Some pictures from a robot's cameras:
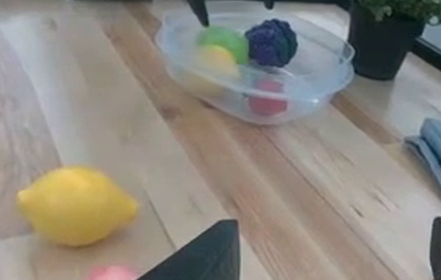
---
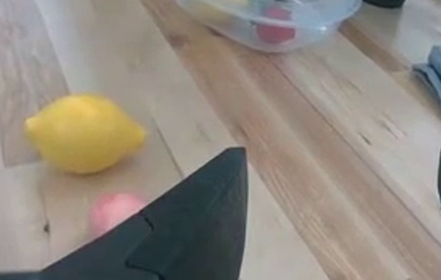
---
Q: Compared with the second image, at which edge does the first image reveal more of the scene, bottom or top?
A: top
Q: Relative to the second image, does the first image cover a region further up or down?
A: up
